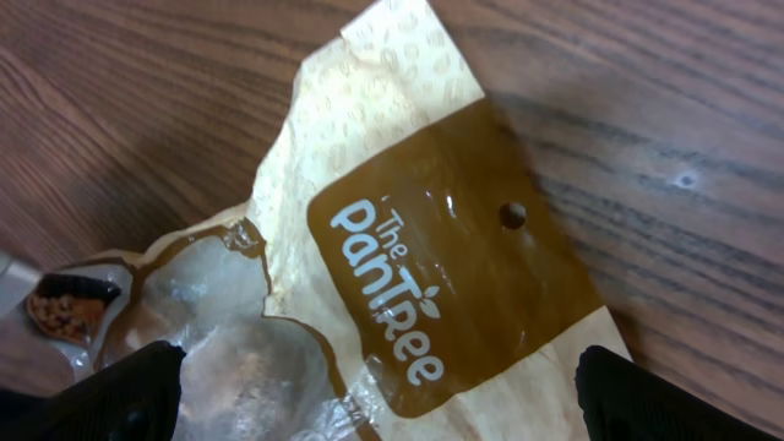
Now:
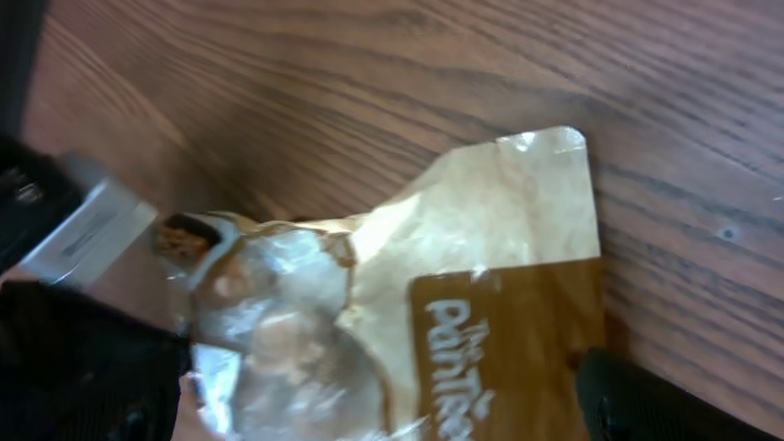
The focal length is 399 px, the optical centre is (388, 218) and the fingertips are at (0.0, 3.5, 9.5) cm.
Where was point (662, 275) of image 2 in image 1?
[618, 231]
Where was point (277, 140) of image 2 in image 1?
[186, 109]
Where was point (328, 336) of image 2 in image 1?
[260, 335]
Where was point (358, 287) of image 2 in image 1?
[274, 265]
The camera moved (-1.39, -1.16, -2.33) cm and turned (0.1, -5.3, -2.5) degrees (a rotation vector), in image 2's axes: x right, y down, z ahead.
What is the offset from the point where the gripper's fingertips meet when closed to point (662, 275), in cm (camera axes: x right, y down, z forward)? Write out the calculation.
Match in image 1: (618, 231)
Lens distortion: small
Corrected for the turn = (618, 231) rotated by (-0.1, 5.3, 2.5) degrees = (669, 244)
Shift in y = 244 - 275 = -31 px
Pixels from centre = 244 - 218 = 26 px
Depth = (focal length * move down - pixels from centre * move ahead) / shift = (399 * (-1.16) - 26 * (-2.33)) / (-31) = (-462.84 - (-60.58)) / (-31) = -402.26 / (-31) = 13.0 cm
Right of the camera = (x - centre x) * depth / focal length = (662 - 388) * 13.0 / 399 = 8.9 cm
Down from the camera = (y - centre y) * depth / focal length = (275 - 218) * 13.0 / 399 = 1.9 cm
Offset = (right, down, depth) - fingertips = (8.9, 1.9, 13.0) - (0.0, 3.5, 9.5) = (8.9, -1.6, 3.5) cm
Would the fingertips close on that exact spot? no
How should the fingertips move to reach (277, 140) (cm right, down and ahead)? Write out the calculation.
Match in image 1: (186, 109)
Lens distortion: small
Corrected for the turn = (186, 109) rotated by (-0.1, 5.3, 2.5) degrees = (235, 107)
Shift in x = 235 - 277 = -42 px
Pixels from centre = 235 - 388 = -153 px
Depth = (focal length * move right - pixels from centre * move ahead) / shift = (399 * (-1.39) - (-153) * (-2.33)) / (-42) = (-554.61 - 356.49) / (-42) = -911.1 / (-42) = 21.7 cm
Right of the camera = (x - centre x) * depth / focal length = (277 - 388) * 21.7 / 399 = -6.0 cm
Down from the camera = (y - centre y) * depth / focal length = (140 - 218) * 21.7 / 399 = -4.2 cm
Offset = (right, down, depth) - fingertips = (-6.0, -4.2, 21.7) - (0.0, 3.5, 9.5) = (-6.0, -7.7, 12.2) cm
Would the fingertips close on that exact spot? no
